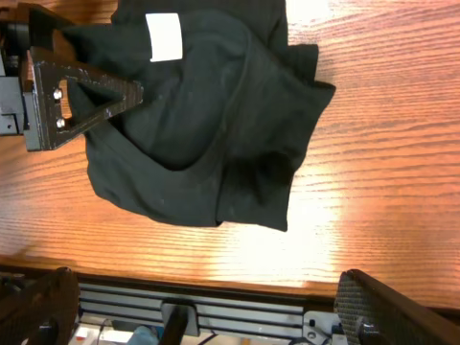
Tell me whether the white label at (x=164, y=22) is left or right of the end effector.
left
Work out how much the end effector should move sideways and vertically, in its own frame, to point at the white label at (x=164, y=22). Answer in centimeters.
left 3.8 centimeters, then up 7.7 centimeters
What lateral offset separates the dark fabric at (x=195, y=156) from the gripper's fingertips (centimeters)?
left 1.2 centimeters
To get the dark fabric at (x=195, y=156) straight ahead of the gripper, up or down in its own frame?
down
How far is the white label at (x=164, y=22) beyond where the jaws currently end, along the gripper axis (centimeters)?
approximately 21.9 centimeters
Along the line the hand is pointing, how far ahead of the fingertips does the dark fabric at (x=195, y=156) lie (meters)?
approximately 0.208 meters
